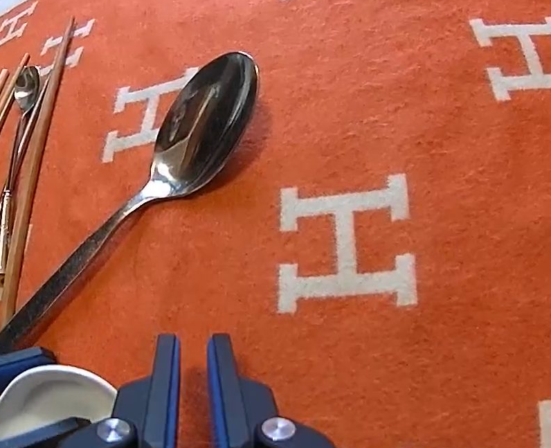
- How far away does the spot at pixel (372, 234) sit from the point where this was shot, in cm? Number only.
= 13.8
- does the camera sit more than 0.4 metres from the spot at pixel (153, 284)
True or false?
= False
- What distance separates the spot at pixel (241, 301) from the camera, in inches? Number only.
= 5.6
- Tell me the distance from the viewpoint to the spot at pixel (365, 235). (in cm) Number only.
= 13.9
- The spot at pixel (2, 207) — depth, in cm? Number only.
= 19.0
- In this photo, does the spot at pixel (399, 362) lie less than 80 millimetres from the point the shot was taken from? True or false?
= False
